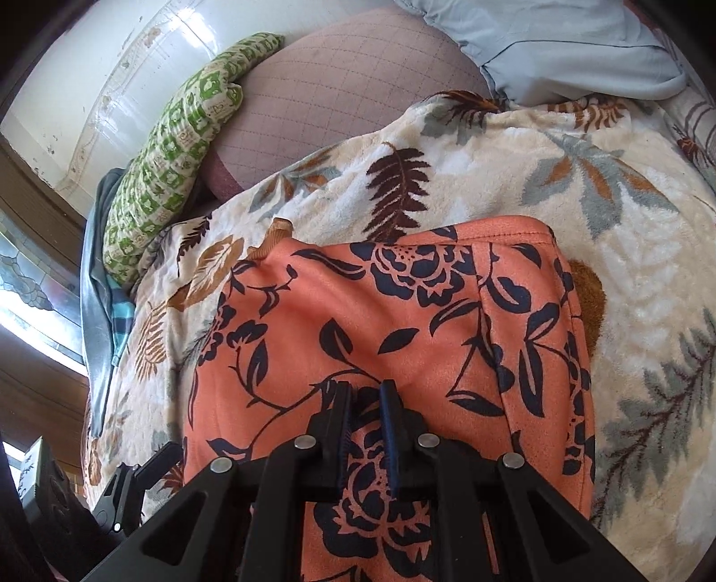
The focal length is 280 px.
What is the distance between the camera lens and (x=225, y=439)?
120 millimetres

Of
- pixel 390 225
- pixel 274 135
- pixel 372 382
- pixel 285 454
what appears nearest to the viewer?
pixel 285 454

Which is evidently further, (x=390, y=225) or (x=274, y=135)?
(x=274, y=135)

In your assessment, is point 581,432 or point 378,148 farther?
point 378,148

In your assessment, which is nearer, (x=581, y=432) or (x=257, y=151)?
(x=581, y=432)

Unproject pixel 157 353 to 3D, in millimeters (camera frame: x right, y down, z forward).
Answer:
(-301, 55, 316)

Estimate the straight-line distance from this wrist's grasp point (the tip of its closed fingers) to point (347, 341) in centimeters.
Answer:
2.7

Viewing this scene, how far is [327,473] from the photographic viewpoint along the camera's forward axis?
0.069 meters

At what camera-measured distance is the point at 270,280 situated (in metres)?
0.189

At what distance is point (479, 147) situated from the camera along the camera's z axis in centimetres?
21.7

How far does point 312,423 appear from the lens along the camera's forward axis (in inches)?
3.74

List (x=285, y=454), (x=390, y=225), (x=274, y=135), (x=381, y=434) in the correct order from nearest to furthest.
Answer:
(x=285, y=454) < (x=381, y=434) < (x=390, y=225) < (x=274, y=135)

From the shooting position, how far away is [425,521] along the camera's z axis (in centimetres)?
7.6

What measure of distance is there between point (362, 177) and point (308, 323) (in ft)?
0.515

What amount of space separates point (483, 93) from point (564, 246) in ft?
0.766

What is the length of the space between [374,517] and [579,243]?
0.197m

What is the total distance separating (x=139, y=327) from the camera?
378 mm

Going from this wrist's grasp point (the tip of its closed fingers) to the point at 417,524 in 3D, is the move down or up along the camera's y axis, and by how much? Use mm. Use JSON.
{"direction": "down", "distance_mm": 38}

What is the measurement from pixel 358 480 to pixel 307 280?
118 millimetres

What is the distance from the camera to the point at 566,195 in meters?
0.156

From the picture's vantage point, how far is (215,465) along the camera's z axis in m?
0.064

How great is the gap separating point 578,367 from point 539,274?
4.7 centimetres

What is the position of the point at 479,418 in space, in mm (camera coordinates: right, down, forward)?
(41, 37, 87)

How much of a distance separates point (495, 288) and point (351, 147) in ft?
0.883

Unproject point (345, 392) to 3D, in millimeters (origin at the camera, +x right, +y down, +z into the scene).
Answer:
(-7, 31, 109)

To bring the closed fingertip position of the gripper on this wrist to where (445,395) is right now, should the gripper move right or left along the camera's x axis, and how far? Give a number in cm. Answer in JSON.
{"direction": "right", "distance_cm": 3.0}

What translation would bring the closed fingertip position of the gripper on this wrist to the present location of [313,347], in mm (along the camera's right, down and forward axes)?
(-26, -20, 8)
